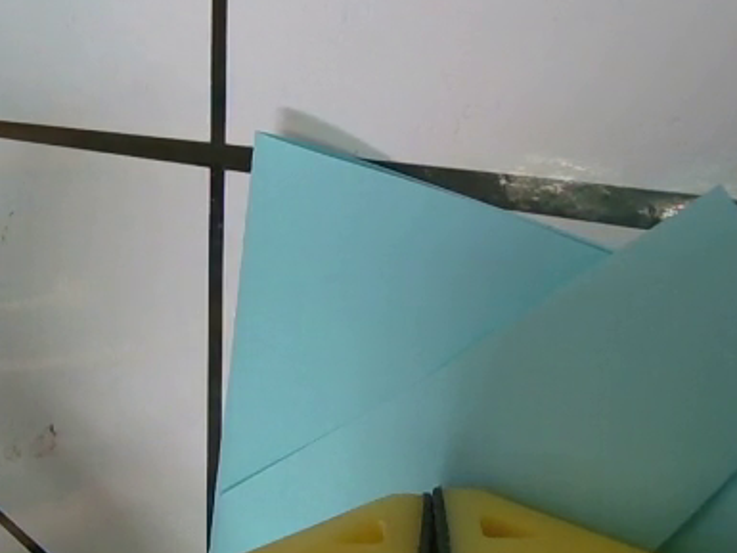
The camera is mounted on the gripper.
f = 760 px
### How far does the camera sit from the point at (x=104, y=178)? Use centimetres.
14.7 centimetres.

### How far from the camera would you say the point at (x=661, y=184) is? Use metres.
0.072 metres.

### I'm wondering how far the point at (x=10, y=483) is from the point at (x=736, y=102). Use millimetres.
192 millimetres.

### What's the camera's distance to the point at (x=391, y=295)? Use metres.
0.096 metres.

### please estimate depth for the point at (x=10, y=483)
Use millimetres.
197 millimetres.

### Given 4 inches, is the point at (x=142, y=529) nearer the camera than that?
Nope.

